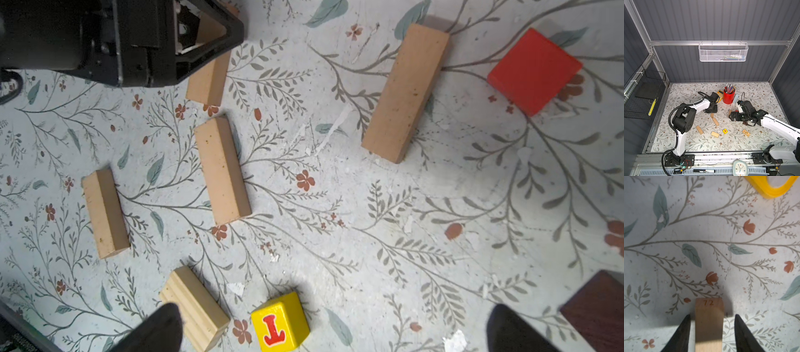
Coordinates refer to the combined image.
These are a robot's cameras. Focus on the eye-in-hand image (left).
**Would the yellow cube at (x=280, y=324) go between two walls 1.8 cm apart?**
No.

